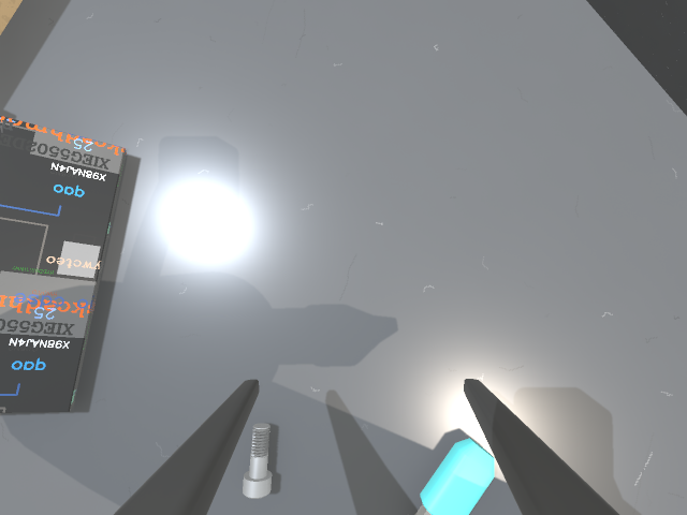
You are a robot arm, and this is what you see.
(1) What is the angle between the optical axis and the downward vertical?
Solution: 8°.
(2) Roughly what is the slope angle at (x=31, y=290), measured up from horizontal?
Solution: 28°.
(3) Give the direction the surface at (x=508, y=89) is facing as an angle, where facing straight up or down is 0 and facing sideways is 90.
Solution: 0°.
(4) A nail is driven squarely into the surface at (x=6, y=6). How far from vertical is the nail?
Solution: 90°.
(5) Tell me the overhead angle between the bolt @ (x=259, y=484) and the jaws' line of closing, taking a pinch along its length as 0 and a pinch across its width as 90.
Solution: 86°.
